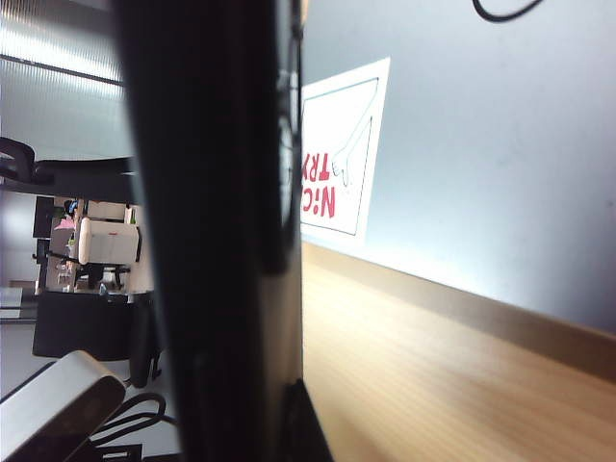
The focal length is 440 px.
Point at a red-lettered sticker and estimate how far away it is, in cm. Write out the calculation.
Pixel: (338, 165)
Edges: (324, 228), (347, 71)
Apparent span = sqrt((347 - 324)^2 + (228 - 71)^2) = 159 px
True span: about 8.5 cm
Depth = focal length * true span / apparent span = 440 * 8.5 / 159 = 23.5 cm
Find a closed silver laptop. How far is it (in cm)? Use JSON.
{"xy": [482, 144], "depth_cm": 15.2}
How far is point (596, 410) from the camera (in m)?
0.132
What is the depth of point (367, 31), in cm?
22.0
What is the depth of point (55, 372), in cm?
15.7
